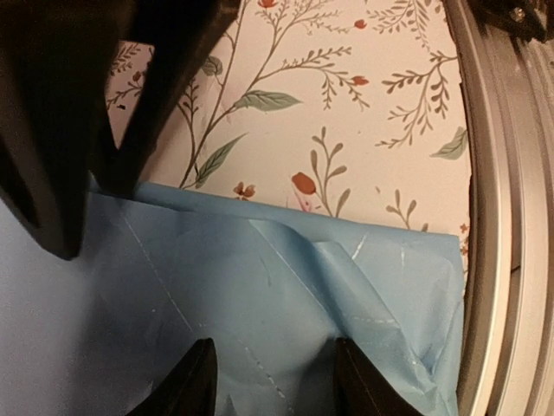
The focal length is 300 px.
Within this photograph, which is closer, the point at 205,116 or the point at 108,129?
the point at 108,129

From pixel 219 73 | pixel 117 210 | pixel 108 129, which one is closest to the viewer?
pixel 108 129

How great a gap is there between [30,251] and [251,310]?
0.402 ft

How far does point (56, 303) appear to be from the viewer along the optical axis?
4.23 inches

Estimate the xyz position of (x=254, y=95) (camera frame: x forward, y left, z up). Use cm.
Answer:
(13.3, 0.9, 5.1)

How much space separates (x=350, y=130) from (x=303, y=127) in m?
0.021

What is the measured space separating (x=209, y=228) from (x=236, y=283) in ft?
0.079

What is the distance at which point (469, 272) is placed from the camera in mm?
108

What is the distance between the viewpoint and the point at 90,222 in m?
0.116

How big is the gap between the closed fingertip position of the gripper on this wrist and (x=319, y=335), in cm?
1.7

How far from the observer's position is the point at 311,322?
9.7 cm

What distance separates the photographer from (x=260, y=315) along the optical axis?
0.326 ft

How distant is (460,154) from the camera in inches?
4.74

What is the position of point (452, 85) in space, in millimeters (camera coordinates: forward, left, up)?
(131, -96, 64)

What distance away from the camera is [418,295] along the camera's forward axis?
98 mm

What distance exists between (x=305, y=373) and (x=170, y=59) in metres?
0.111

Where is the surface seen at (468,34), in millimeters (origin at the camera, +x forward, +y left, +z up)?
(140, -125, 109)

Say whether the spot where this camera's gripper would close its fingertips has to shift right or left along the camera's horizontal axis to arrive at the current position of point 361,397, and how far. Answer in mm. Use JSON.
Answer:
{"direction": "right", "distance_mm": 22}

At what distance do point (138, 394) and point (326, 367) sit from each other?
7.5 cm

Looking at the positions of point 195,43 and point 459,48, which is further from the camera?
point 459,48

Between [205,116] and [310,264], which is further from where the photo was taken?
[205,116]

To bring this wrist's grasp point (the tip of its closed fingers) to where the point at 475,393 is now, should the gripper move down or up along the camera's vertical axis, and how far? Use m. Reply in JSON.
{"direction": "down", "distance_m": 0.034}

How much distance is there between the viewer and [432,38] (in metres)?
0.140

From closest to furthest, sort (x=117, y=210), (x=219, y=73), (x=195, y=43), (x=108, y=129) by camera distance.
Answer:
(x=195, y=43)
(x=108, y=129)
(x=117, y=210)
(x=219, y=73)

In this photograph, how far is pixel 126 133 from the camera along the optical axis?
92 mm

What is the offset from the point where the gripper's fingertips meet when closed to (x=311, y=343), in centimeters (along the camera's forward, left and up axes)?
(0.1, -1.3, 0.3)
